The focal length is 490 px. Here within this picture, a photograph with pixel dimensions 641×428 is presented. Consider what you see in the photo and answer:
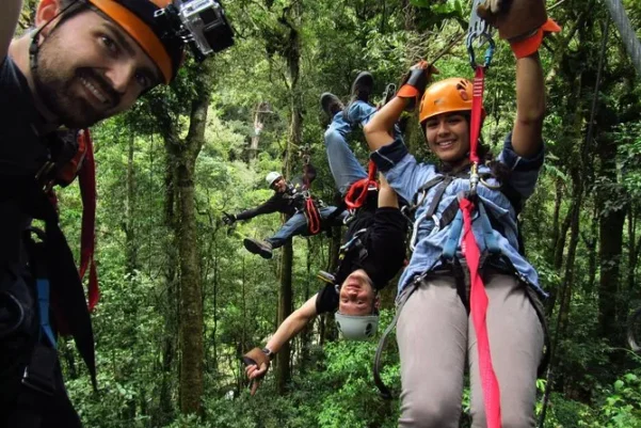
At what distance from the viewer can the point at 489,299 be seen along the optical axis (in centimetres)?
190

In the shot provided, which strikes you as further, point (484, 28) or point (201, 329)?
point (201, 329)

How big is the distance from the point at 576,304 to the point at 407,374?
1029 cm

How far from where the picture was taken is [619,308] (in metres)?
9.91

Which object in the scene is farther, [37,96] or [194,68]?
[194,68]

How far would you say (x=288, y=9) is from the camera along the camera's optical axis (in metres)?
8.19

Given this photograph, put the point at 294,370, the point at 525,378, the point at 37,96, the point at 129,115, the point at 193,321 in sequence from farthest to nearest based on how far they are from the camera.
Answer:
the point at 294,370
the point at 193,321
the point at 129,115
the point at 525,378
the point at 37,96

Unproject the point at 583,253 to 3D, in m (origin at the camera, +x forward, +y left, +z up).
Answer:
(11.79, -6.33, -0.95)

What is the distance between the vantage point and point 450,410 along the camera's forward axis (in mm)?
1667

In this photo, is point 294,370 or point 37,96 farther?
point 294,370

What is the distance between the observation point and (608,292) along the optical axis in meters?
10.1

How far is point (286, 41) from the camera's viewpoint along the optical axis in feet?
28.5

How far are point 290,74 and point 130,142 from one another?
10.4 feet

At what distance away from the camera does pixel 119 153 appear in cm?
990

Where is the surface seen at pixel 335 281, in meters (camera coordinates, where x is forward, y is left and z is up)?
(3.48, -0.11, -0.48)

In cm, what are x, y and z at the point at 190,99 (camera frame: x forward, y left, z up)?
(691, 183, 161)

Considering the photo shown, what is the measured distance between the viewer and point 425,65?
2529 mm

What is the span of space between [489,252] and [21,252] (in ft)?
5.13

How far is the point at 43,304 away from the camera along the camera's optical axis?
4.12 ft

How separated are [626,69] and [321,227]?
6.28 metres

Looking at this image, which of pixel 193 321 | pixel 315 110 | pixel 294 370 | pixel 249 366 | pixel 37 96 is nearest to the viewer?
pixel 37 96

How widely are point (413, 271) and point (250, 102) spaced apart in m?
8.50

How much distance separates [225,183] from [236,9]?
4.49 meters
